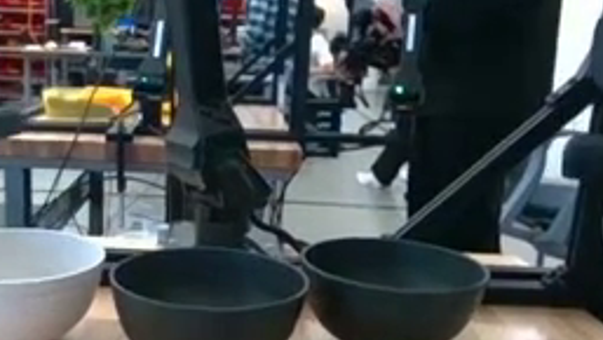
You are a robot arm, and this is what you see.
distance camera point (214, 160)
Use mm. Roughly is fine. ~715 mm.
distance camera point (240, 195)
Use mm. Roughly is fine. ~731 mm.
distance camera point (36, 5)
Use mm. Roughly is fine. ~4348 mm.
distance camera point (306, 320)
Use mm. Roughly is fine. ~699 mm.
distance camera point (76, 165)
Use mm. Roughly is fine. ~1684 mm.
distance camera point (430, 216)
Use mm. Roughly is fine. ~784 mm.
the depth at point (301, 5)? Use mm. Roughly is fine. ~2010 mm.
